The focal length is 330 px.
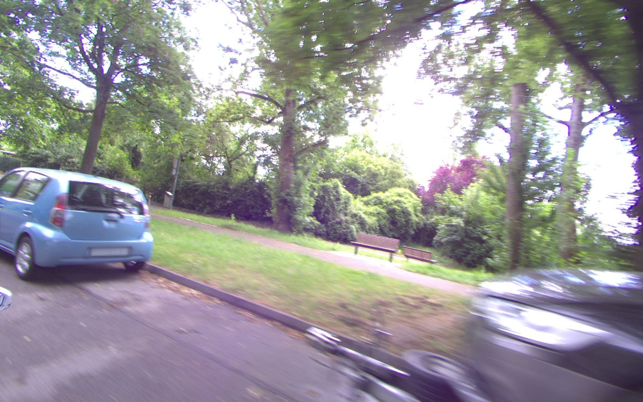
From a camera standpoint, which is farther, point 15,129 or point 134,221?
point 15,129

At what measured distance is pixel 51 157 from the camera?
2691cm

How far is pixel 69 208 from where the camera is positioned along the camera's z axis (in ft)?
15.0

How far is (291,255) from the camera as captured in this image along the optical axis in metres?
8.74

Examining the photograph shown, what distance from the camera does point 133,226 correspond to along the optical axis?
17.4ft

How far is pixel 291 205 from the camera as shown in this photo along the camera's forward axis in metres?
15.4

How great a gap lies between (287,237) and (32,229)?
9.84 m

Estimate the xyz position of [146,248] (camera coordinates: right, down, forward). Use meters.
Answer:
(-2.93, 0.61, 5.51)

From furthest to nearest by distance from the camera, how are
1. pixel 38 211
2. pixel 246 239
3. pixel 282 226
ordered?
pixel 282 226, pixel 246 239, pixel 38 211

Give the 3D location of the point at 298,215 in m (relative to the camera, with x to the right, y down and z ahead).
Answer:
(-1.10, 0.26, 14.86)

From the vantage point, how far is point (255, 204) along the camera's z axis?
898 inches

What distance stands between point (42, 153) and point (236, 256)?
2904 cm

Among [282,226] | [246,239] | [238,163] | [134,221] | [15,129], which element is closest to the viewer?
[134,221]

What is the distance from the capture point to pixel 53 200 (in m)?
4.54

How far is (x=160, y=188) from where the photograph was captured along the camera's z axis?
24470mm

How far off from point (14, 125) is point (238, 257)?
21519 mm

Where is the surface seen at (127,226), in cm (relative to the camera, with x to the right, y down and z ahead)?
(-308, 26, 521)

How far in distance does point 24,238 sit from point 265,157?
16.3 metres

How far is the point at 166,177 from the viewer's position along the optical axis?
24708 mm

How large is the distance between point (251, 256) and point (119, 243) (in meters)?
3.32

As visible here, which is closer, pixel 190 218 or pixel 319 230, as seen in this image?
pixel 190 218

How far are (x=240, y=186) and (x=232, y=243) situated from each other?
1417 centimetres

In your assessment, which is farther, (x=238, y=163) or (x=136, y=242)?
(x=238, y=163)
